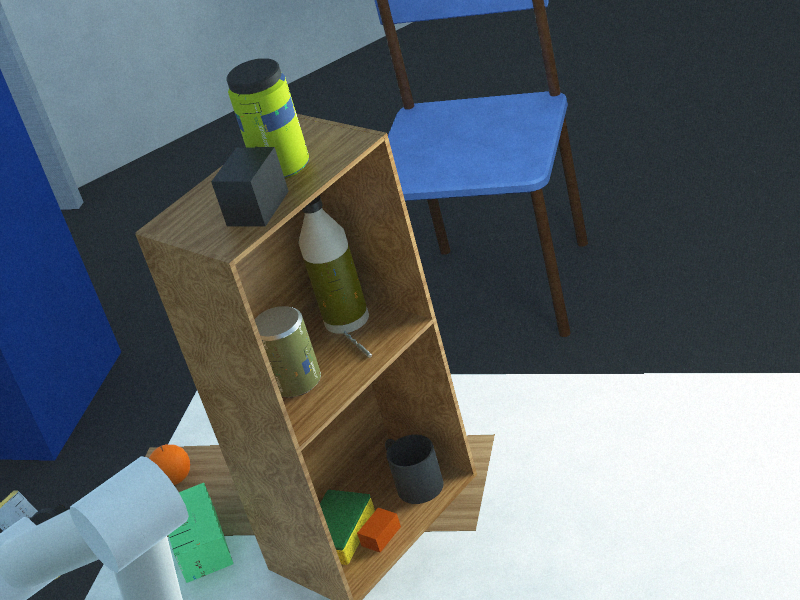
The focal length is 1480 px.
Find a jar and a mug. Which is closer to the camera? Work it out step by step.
Jar: pixel (267, 112), depth: about 185.3 cm
Mug: pixel (414, 468), depth: about 223.7 cm
Depths: 185.3 < 223.7
Closer to the camera: jar
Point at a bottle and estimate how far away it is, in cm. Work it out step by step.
Pixel: (331, 270)
Edge pixels: (307, 271), (352, 258)
Size in pixels = sqrt((352 - 307)^2 + (271 - 258)^2) = 47 px
Physical size: about 6.7 cm
Depth = focal length * physical size / size in pixels = 1480 * 6.7 / 47 = 211.0 cm
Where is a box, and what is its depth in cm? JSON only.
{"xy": [199, 537], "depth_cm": 224.9}
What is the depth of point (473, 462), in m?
2.297
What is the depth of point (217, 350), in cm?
193.4
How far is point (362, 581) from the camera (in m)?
2.175
